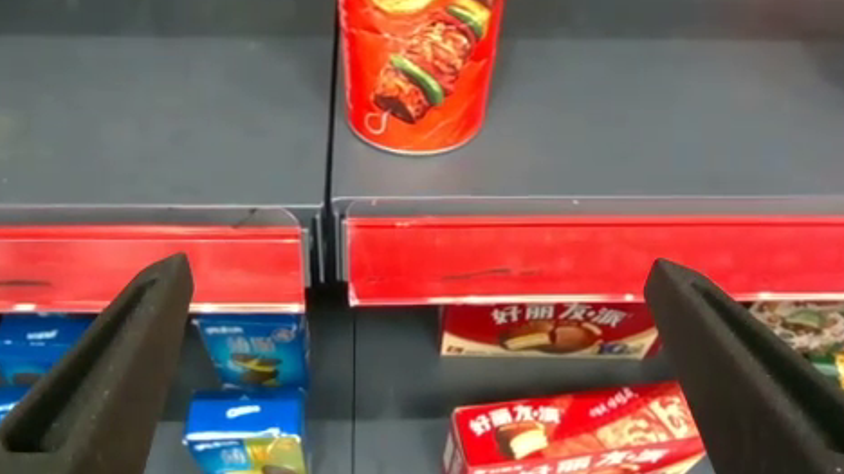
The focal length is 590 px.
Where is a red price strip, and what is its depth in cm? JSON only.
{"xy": [621, 256], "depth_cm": 24.7}
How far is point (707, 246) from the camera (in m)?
0.246
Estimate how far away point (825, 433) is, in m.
0.082
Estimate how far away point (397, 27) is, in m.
0.216
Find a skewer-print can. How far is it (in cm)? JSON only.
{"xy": [421, 51], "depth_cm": 22.2}
